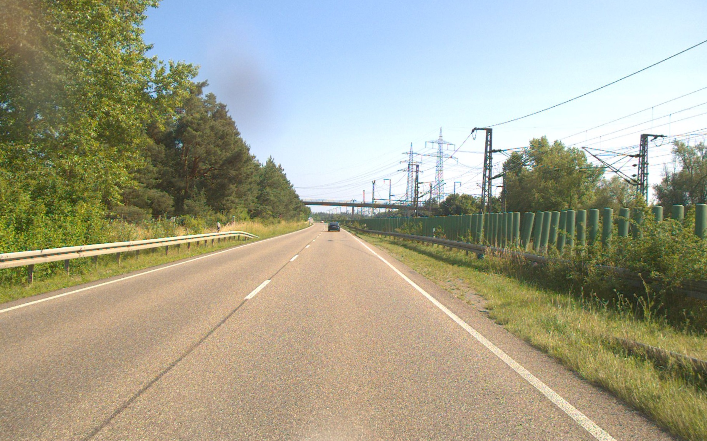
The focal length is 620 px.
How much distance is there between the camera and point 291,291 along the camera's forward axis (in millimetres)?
13748

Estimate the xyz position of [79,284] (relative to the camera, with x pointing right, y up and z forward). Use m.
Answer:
(-6.43, -1.44, 14.65)

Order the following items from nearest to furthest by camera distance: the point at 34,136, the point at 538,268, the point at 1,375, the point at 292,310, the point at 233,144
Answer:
the point at 1,375 → the point at 292,310 → the point at 538,268 → the point at 34,136 → the point at 233,144

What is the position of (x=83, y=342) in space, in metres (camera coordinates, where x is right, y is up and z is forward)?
(-3.37, -1.45, 7.76)

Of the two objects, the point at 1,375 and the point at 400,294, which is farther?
the point at 400,294

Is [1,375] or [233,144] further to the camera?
[233,144]

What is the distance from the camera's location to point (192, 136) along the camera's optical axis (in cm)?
6635

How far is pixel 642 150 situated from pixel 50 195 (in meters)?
46.6

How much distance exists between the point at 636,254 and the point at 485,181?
1607 inches

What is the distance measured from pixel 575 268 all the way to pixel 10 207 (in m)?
14.3

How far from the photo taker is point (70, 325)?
8996mm

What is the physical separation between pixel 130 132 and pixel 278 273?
17472 millimetres

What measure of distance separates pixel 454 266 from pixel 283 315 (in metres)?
13.8

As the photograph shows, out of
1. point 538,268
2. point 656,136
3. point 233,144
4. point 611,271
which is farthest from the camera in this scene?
point 233,144

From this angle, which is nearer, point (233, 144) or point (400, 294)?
point (400, 294)

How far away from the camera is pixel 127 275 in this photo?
55.7ft

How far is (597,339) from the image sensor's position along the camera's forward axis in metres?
7.39

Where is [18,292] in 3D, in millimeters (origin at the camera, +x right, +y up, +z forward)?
(-6527, -1339, 12129)

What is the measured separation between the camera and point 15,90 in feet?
66.0

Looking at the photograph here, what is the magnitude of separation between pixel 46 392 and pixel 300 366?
2.40 meters

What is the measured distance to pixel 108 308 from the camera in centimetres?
1075

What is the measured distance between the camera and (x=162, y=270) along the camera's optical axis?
1886 centimetres

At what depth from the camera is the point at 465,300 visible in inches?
498
